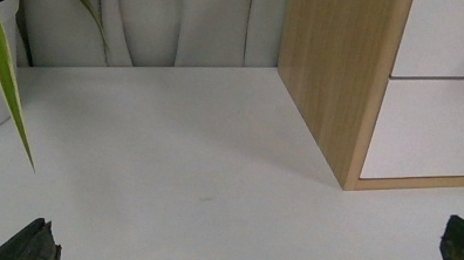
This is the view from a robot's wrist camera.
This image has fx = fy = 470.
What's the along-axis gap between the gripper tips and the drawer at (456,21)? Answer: It's 258 mm.
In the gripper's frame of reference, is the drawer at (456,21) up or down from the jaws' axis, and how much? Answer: Move 24 mm down.
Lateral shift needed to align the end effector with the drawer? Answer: Looks like 178 mm right.
